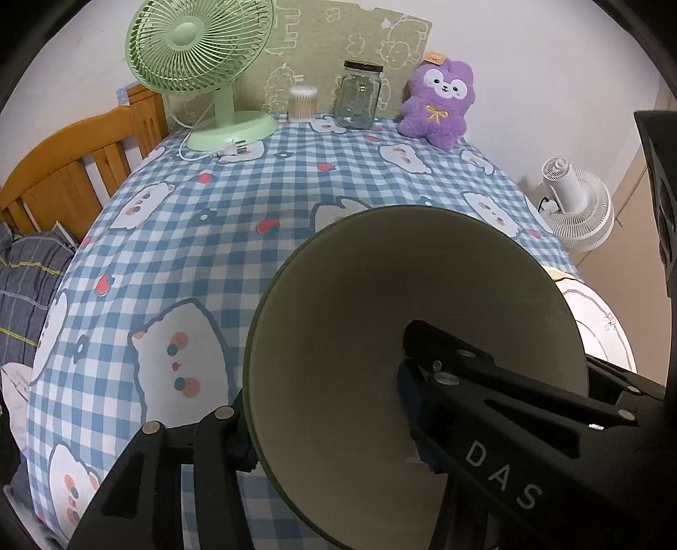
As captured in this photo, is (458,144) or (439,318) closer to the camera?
(439,318)

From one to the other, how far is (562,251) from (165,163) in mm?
651

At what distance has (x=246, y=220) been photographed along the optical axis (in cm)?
24.0

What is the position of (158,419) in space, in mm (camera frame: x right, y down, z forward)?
(-123, 83, 128)

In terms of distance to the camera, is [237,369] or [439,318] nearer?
[439,318]

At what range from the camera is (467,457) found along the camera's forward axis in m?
0.04

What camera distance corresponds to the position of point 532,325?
0.313 feet

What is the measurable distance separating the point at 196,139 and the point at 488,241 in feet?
1.50

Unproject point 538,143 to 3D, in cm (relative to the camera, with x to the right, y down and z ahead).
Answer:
(59.7, -46.3, 51.2)

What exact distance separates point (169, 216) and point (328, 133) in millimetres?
305

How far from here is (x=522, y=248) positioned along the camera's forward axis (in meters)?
0.09

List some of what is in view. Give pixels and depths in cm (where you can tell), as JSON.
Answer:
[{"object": "purple plush toy", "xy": [440, 106], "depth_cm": 36.9}, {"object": "white floor fan", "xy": [580, 207]}, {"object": "glass jar", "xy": [360, 100]}, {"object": "cotton-swab pot", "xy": [303, 104], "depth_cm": 38.2}, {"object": "green desk fan", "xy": [203, 64]}]

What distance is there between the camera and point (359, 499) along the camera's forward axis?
7.0 centimetres

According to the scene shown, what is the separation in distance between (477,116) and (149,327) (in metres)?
0.75

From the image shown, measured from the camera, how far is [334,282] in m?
0.10

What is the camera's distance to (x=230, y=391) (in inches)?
5.91

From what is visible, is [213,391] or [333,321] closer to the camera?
[333,321]

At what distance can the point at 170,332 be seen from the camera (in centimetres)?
16.5
